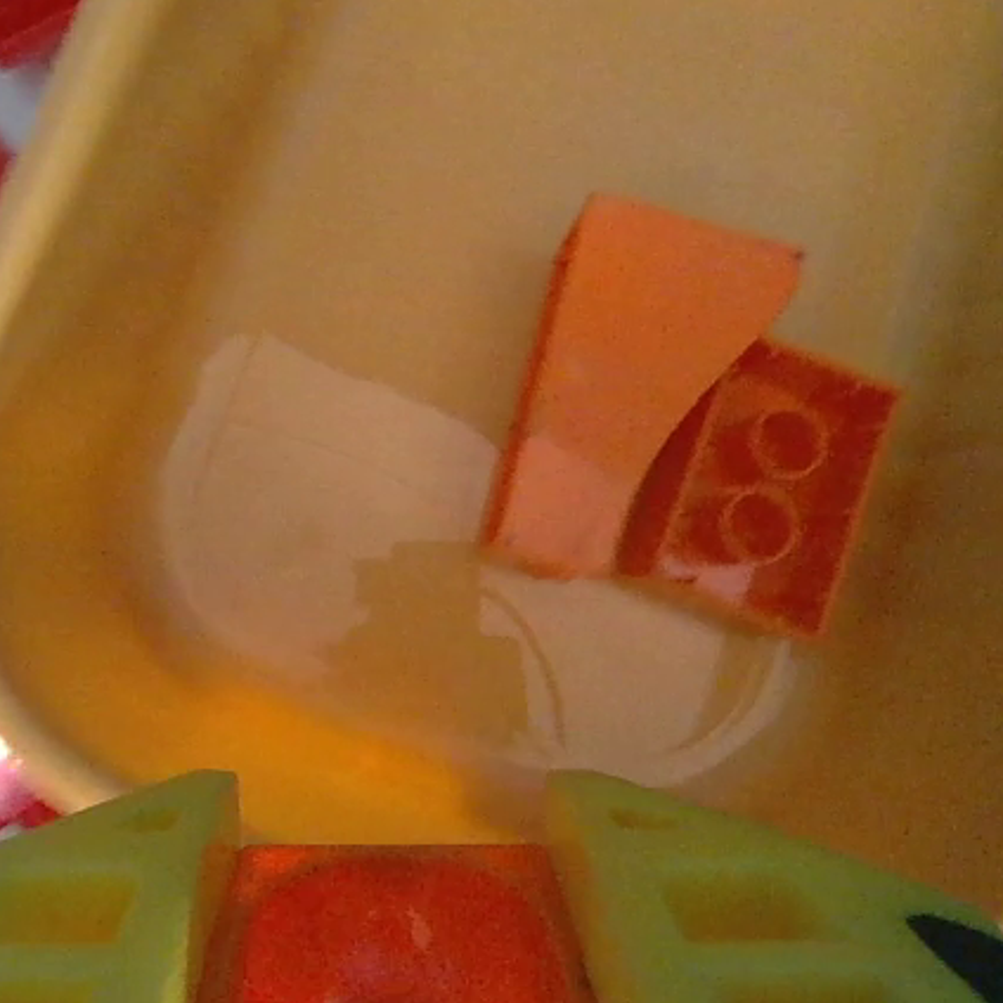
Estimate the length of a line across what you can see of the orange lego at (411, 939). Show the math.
True size: about 2.6 cm
Opposite edges: (218, 939), (573, 939)
Apparent size = 573 - 218 = 355 px
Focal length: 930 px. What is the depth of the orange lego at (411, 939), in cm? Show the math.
Depth = focal length * true size / apparent size = 930 * 2.6 / 355 = 6.8 cm
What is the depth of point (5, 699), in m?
0.12
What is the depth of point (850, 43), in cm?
19.5
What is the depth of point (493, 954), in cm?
6.7
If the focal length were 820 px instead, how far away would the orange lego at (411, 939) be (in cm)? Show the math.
Depth = focal length * true size / apparent size = 820 * 2.6 / 355 = 6.0 cm
